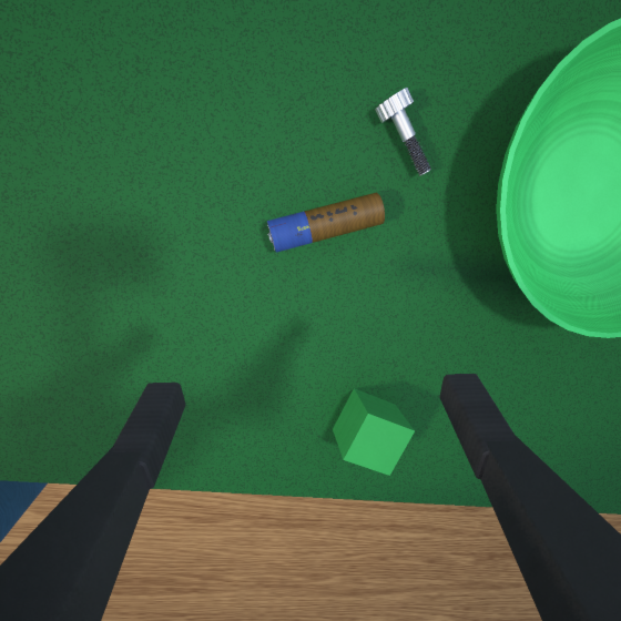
how far to the battery at x=326, y=222 from the fingertips
Options: 35.1 centimetres | 11.6 centimetres | 20.2 centimetres | 61.1 centimetres
11.6 centimetres
If I'm the end effector, what's the offset to the bolt at x=404, y=126 from my fingertips?
Options: left: 5.3 centimetres, down: 6.3 centimetres, forward: 13.9 centimetres | right: 5.3 centimetres, up: 6.3 centimetres, forward: 13.9 centimetres | right: 5.3 centimetres, down: 6.3 centimetres, forward: 13.9 centimetres | left: 5.3 centimetres, up: 6.3 centimetres, forward: 13.9 centimetres
right: 5.3 centimetres, up: 6.3 centimetres, forward: 13.9 centimetres
left or right of the gripper, the block at x=372, y=433?
Options: right | left
right
I need to know whether the bowl at x=569, y=191 is less than 10 centimetres from the hand's fingertips.
Options: Yes | No
No
